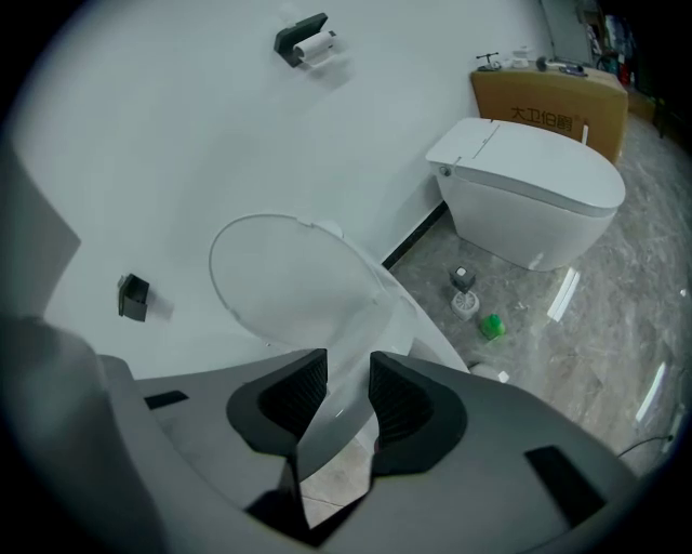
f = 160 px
1. The spot at pixel (474, 200) or the lid at (293, 281), farther from camera?
the spot at pixel (474, 200)
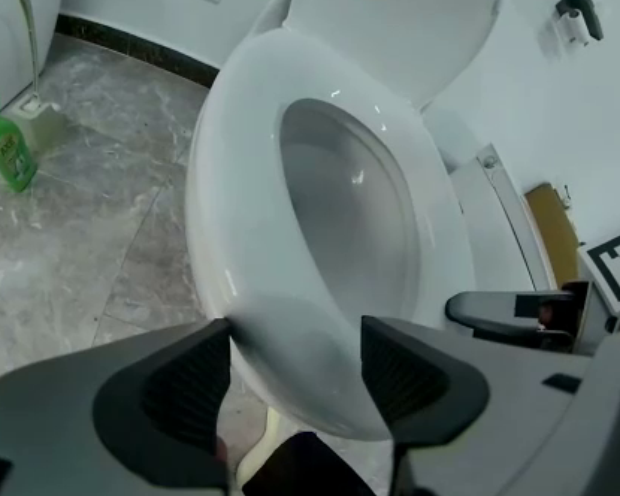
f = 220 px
2. The spot at pixel (174, 203) or the spot at pixel (442, 112), farther from camera?
the spot at pixel (442, 112)
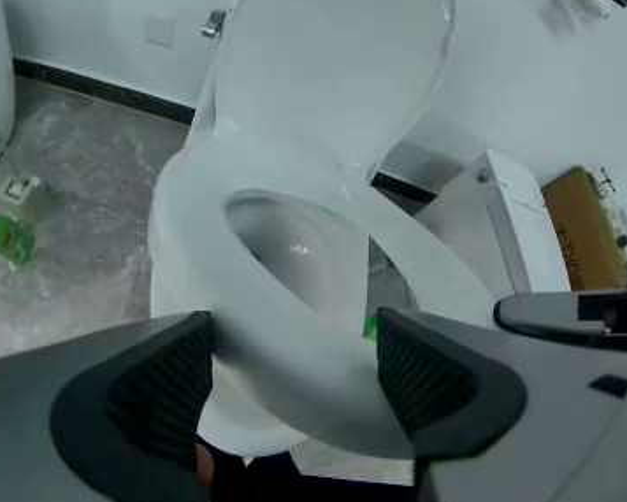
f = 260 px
3. The spot at pixel (427, 137) or the spot at pixel (260, 51), farther from camera?
the spot at pixel (427, 137)
